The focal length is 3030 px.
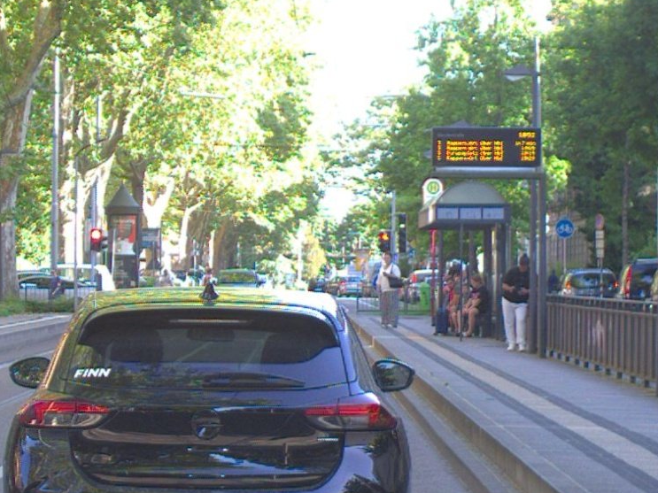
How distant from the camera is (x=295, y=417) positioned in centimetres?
1178

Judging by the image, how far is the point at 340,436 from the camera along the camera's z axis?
11747mm

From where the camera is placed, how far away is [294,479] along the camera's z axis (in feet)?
38.5

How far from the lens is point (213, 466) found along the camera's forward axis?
1163 centimetres

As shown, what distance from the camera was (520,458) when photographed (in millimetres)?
21964

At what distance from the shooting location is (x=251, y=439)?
11.8 metres

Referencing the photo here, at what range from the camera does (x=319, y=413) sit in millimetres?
11835

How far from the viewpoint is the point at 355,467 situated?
11.8 metres

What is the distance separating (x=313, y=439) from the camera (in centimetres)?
1187
